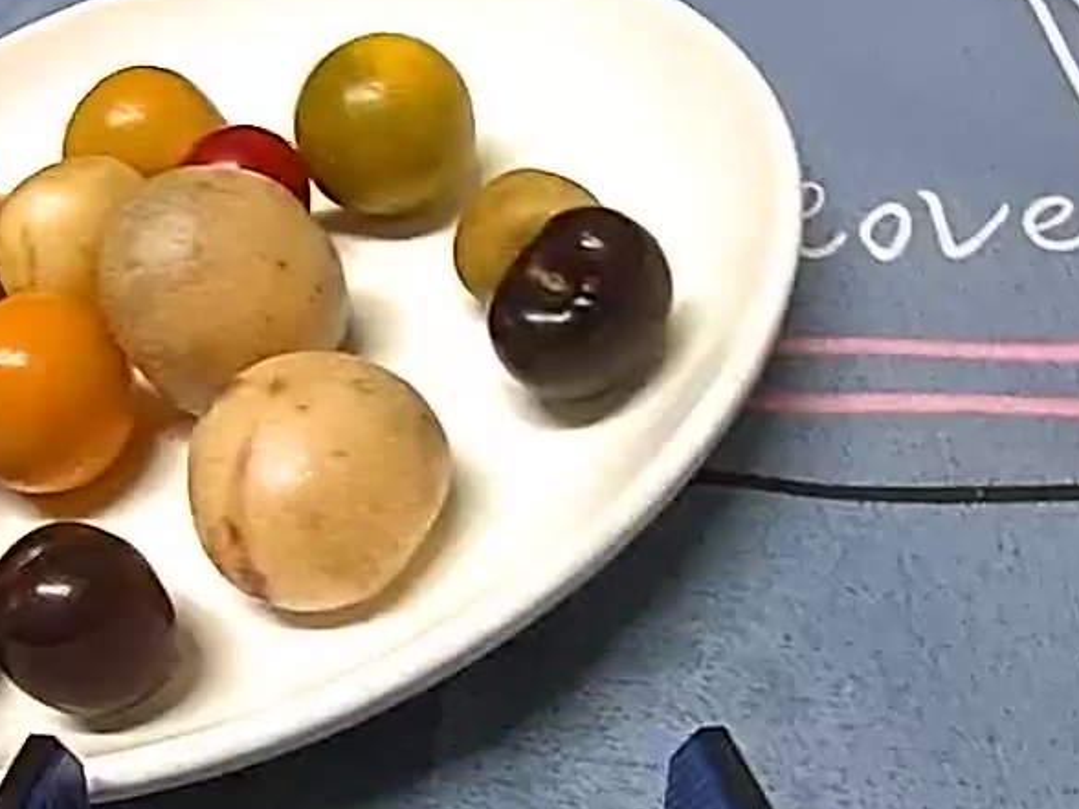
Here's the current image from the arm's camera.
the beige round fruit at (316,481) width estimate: 0.037m
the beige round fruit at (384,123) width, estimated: 0.036m
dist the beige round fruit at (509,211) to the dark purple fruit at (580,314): 0.032m
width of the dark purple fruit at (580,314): 0.031m
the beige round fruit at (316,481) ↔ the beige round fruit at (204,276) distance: 0.047m
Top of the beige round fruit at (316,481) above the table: 0.032m
